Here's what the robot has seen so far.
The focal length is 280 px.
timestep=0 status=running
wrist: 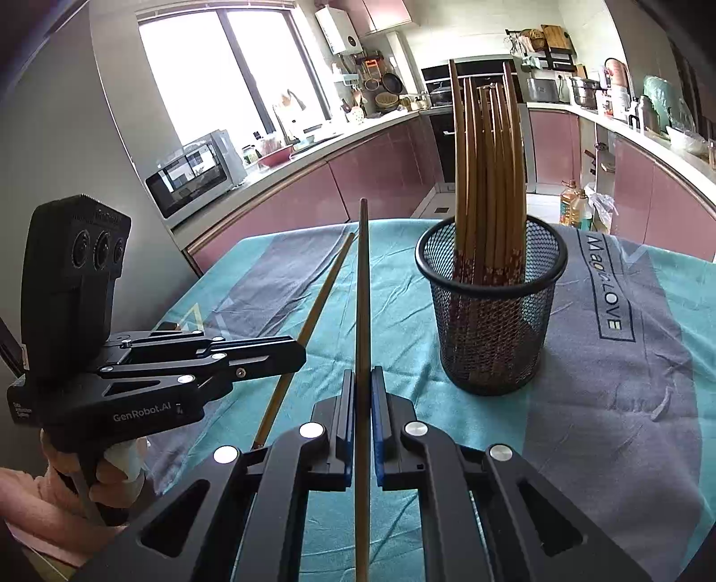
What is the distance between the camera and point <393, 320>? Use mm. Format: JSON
{"value_mm": 258}
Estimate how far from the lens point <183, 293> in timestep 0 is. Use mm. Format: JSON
{"value_mm": 592}
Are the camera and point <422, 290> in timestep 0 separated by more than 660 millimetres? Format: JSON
{"value": false}
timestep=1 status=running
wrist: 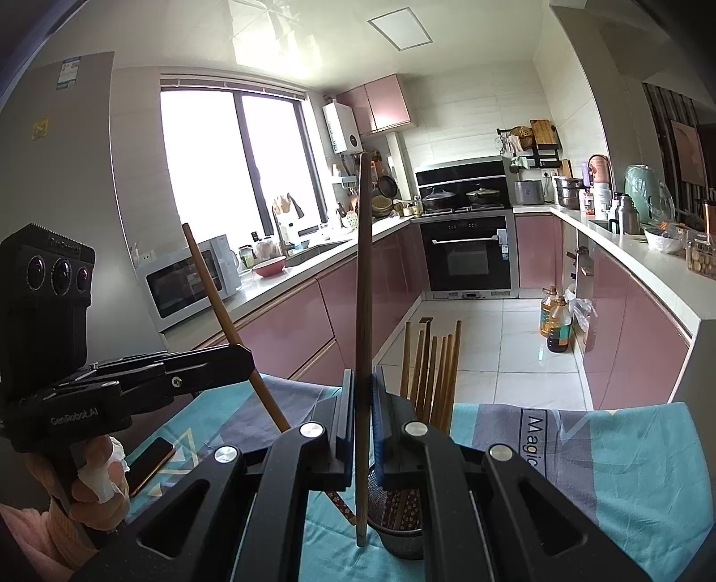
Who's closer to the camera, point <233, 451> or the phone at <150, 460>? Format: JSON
{"value": "point <233, 451>"}
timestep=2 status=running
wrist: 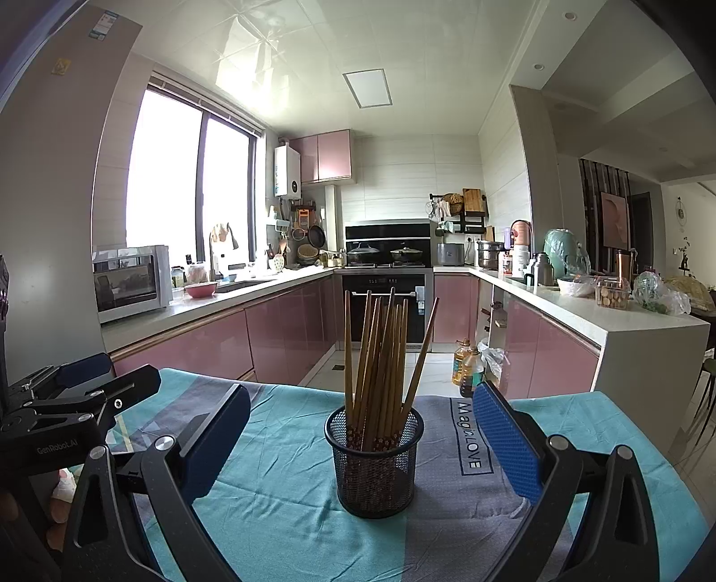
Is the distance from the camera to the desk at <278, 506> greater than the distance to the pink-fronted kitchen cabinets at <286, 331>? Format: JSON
{"value": false}
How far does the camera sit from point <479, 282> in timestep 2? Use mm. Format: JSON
{"value_mm": 2079}
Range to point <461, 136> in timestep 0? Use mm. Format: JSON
{"value_mm": 150}
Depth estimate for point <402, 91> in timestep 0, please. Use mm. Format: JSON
{"value_mm": 2077}
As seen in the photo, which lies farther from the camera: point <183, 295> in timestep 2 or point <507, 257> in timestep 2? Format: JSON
{"value": "point <507, 257> in timestep 2"}
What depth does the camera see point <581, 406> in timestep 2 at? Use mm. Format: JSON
{"value_mm": 332}
